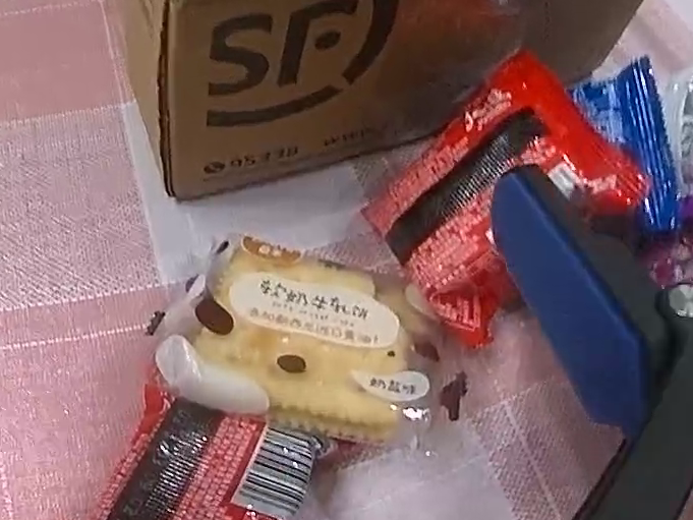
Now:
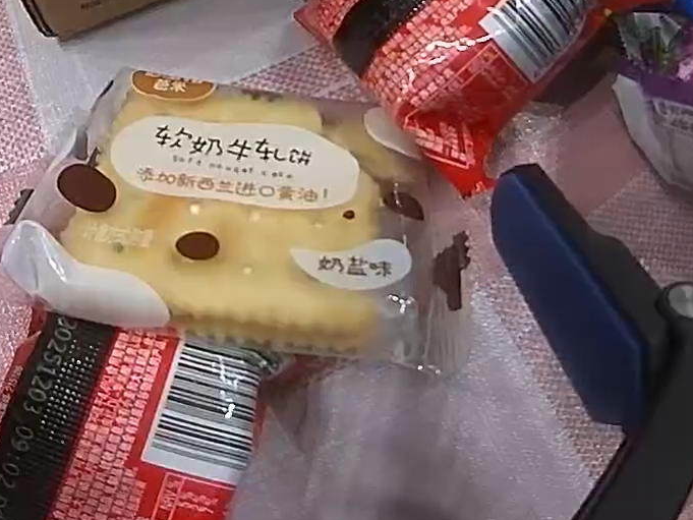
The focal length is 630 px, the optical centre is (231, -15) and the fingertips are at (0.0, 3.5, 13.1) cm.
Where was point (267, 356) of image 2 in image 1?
[321, 441]
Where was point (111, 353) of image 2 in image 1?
[218, 429]
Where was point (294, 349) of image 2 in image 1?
[342, 436]
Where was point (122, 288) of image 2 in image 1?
[239, 386]
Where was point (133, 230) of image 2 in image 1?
[245, 349]
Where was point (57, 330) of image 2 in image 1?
[179, 411]
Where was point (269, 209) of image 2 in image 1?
[336, 344]
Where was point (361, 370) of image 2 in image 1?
[377, 462]
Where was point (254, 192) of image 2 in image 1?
[328, 332]
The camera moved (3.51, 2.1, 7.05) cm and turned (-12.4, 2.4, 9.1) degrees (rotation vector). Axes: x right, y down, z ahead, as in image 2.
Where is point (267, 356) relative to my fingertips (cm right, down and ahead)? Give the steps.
In image 1: (321, 441)
Lens distortion: too large to triangulate
Depth ≈ 12.6 cm
Right of the camera ≈ 0.8 cm
Down from the camera ≈ 8.5 cm
Offset = (right, down, depth) - fingertips = (0.8, 8.5, 12.6) - (0.0, 3.5, 13.1) = (0.8, 5.0, -0.5) cm
Would the fingertips close on that exact spot? no
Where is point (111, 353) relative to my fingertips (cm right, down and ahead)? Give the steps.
In image 1: (218, 429)
Lens distortion: too large to triangulate
Depth ≈ 12.0 cm
Right of the camera ≈ -2.6 cm
Down from the camera ≈ 8.2 cm
Offset = (right, down, depth) - fingertips = (-2.6, 8.2, 12.0) - (0.0, 3.5, 13.1) = (-2.6, 4.7, -1.1) cm
Would the fingertips close on that exact spot? no
